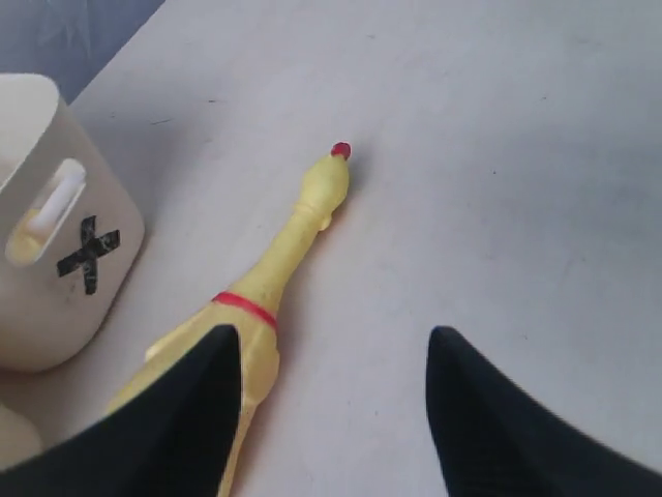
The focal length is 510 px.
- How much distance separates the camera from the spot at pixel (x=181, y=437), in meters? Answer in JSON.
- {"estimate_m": 0.078}
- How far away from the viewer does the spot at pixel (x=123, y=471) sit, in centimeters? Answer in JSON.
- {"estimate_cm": 6.3}
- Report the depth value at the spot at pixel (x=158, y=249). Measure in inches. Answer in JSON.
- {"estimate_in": 17.2}
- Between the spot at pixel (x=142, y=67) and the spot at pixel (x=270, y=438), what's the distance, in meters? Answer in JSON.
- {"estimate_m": 0.465}
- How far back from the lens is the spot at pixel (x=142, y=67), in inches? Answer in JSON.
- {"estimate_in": 23.9}
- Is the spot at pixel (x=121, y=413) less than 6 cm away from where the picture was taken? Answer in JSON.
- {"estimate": false}
